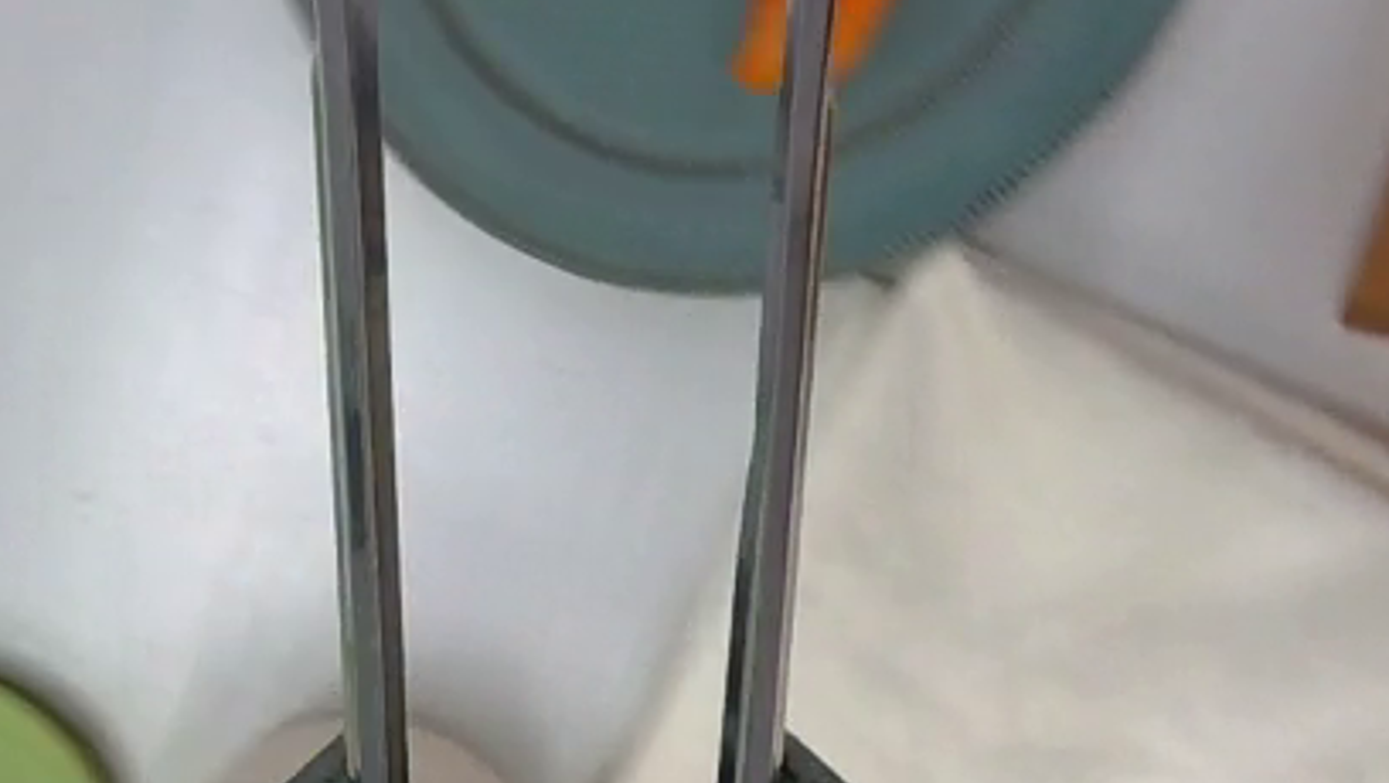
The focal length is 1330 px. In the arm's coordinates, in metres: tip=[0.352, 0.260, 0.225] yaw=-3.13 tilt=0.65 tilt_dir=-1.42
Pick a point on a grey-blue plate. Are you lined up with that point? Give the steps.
Grey-blue plate: pixel (563, 100)
Spot straight below the gripper: (654, 455)
Offset right in the picture ≈ -0.023 m
Offset up in the picture ≈ 0.088 m
Picture right, in the arm's axes = (cos(yaw), sin(yaw)) = (cos(-3.13), sin(-3.13)) = (-1.000, -0.012)
Picture up, in the arm's axes = (-sin(yaw), cos(yaw)) = (0.012, -1.000)
Move = offset right × picture right + offset up × picture up = -0.023 × (-1.000, -0.012) + 0.088 × (0.012, -1.000) = (0.024, -0.088) m
Goal = tip + move = (0.352, 0.260) + (0.024, -0.088) = (0.376, 0.172) m
Length of the move = √(0.024² + (-0.088)²) = 0.091 m
Lined up (within 0.02 m)? 0.091 ≥ 0.02, so no
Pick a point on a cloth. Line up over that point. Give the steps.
Cloth: pixel (1281, 702)
Spot straight below the gripper: (654, 455)
Offset right in the picture ≈ 0.161 m
Offset up in the picture ≈ -0.058 m
Picture right, in the arm's axes = (cos(yaw), sin(yaw)) = (cos(-3.13), sin(-3.13)) = (-1.000, -0.012)
Picture up, in the arm's axes = (-sin(yaw), cos(yaw)) = (0.012, -1.000)
Move = offset right × picture right + offset up × picture up = 0.161 × (-1.000, -0.012) + (-0.058) × (0.012, -1.000) = (-0.162, 0.056) m
Goal = tip + move = (0.352, 0.260) + (-0.162, 0.056) = (0.190, 0.316) m
Length of the move = √((-0.162)² + 0.056²) = 0.171 m
Lined up already (within 0.02 m)? 0.171 ≥ 0.02, so no
